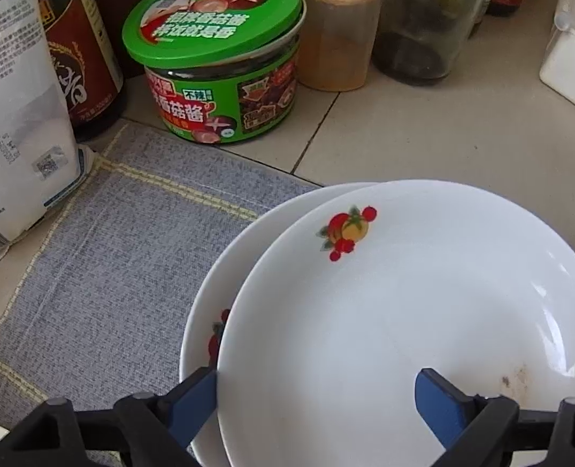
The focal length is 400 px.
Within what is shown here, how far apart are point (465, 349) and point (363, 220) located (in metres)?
0.074

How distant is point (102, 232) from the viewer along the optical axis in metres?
0.222

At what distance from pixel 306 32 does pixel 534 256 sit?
19.1cm

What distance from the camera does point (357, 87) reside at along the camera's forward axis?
276 mm

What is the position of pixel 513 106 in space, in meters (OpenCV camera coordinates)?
(0.181, -0.110, 0.280)

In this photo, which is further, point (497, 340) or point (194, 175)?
point (194, 175)

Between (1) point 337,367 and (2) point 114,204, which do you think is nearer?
(1) point 337,367

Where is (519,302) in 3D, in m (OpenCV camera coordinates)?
(0.107, 0.030, 0.161)

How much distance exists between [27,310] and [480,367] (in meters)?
0.247

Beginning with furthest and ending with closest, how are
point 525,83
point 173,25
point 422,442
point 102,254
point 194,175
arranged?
1. point 525,83
2. point 194,175
3. point 102,254
4. point 173,25
5. point 422,442

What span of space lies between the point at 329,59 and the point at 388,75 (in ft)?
0.189

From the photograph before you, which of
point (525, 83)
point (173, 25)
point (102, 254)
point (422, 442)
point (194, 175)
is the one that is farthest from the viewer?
point (525, 83)

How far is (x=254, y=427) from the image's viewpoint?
0.134 m

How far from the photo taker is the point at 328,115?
263 millimetres

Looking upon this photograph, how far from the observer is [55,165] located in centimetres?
20.4

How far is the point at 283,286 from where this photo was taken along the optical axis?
154 millimetres

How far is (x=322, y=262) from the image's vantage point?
16.1 centimetres

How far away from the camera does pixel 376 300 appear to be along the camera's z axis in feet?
0.542

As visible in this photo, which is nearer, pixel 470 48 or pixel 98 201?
pixel 98 201

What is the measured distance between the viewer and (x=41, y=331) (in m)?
0.194

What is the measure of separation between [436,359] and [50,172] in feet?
0.748

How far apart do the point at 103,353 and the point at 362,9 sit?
0.813 ft

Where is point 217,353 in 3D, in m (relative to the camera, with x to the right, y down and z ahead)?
(-0.029, 0.049, 0.157)
